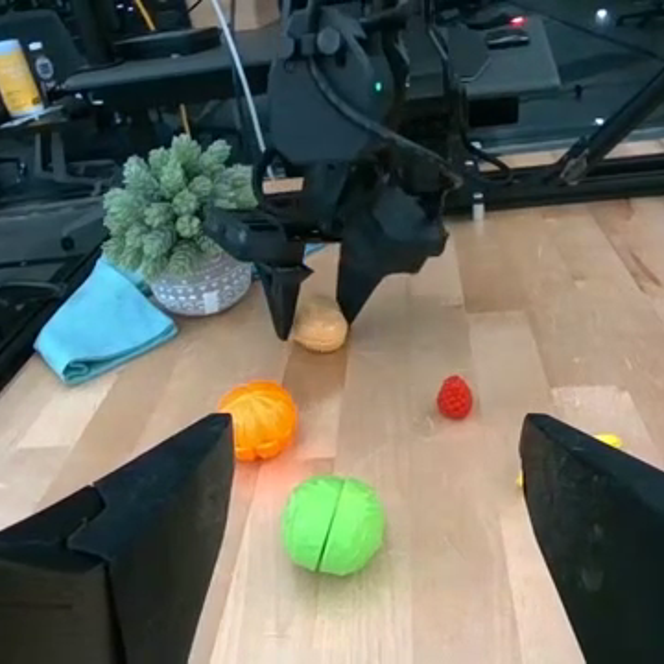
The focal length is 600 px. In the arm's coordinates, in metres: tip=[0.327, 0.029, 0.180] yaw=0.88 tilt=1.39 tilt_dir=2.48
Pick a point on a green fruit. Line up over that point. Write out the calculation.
Green fruit: pixel (334, 517)
Spot straight below the gripper: below the picture
Offset right in the picture ≈ -0.027 m
Offset up in the picture ≈ 0.118 m
Picture right, in the arm's axes = (cos(yaw), sin(yaw)) = (cos(0.88), sin(0.88)) = (0.637, 0.771)
Picture up, in the arm's axes = (-sin(yaw), cos(yaw)) = (-0.771, 0.637)
Move = offset right × picture right + offset up × picture up = -0.027 × (0.637, 0.771) + 0.118 × (-0.771, 0.637) = (-0.108, 0.054) m
Goal = tip + move = (0.327, 0.029) + (-0.108, 0.054) = (0.219, 0.083) m
Distance to move = √((-0.108)² + 0.054²) = 0.121 m
Lined up before the move (within 0.02 m)? 0.121 ≥ 0.02, so no
